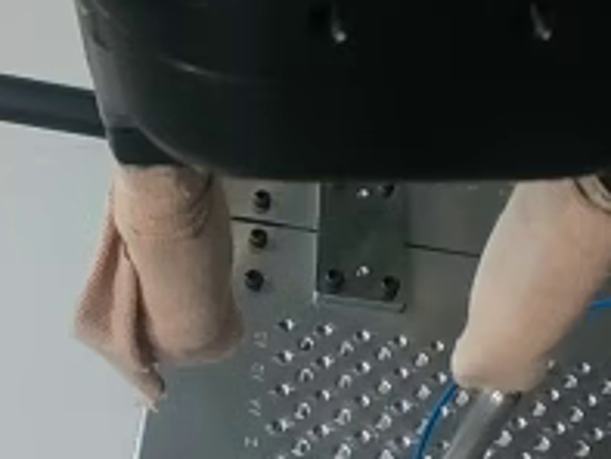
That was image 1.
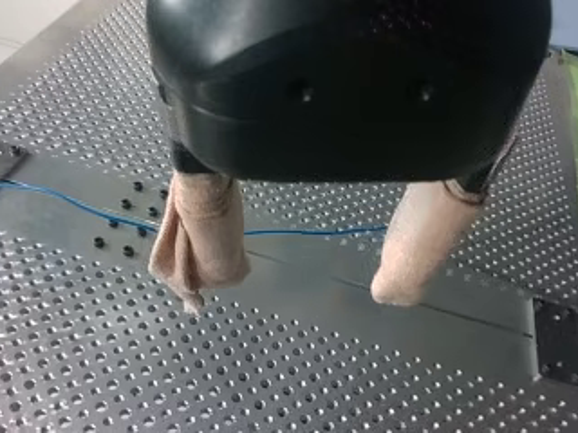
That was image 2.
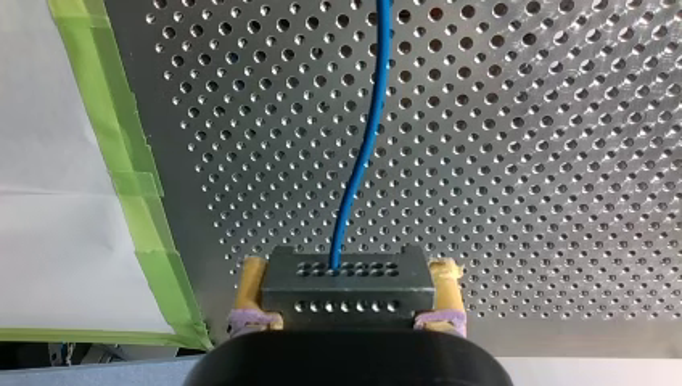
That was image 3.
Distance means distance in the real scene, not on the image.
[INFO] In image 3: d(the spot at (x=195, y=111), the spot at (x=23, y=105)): 14 cm
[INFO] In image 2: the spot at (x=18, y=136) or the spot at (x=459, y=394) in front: the spot at (x=459, y=394)
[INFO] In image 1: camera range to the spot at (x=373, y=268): 52 cm
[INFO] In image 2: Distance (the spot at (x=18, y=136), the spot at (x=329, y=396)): 45 cm
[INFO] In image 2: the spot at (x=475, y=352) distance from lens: 53 cm
